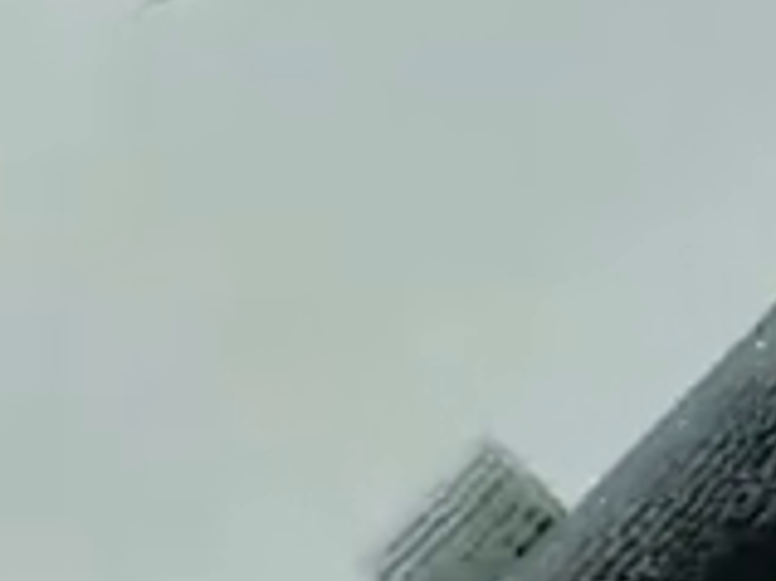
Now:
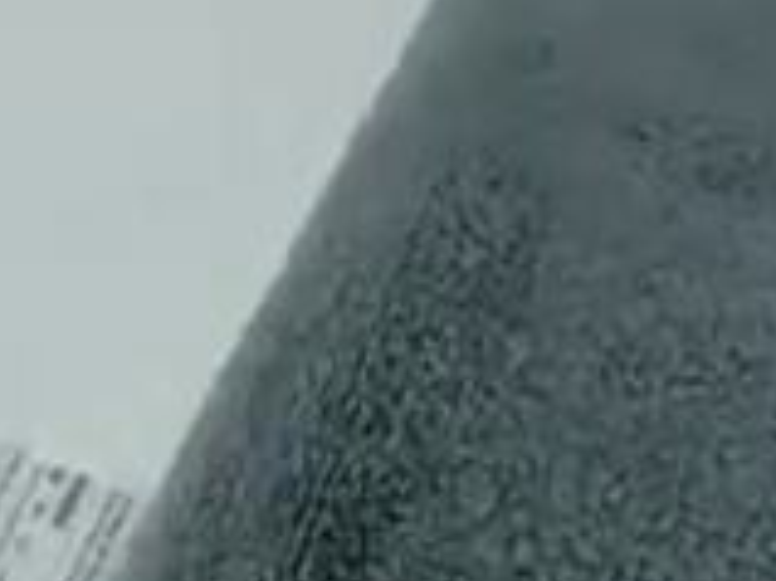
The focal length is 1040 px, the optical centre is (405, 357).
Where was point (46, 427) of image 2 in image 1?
out of view
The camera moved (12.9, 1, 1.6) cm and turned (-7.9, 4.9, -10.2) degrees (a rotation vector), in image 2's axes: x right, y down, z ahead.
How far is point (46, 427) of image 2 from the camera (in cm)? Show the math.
Match in image 1: out of view, so can't triangulate
Estimated depth: about 16.3 cm
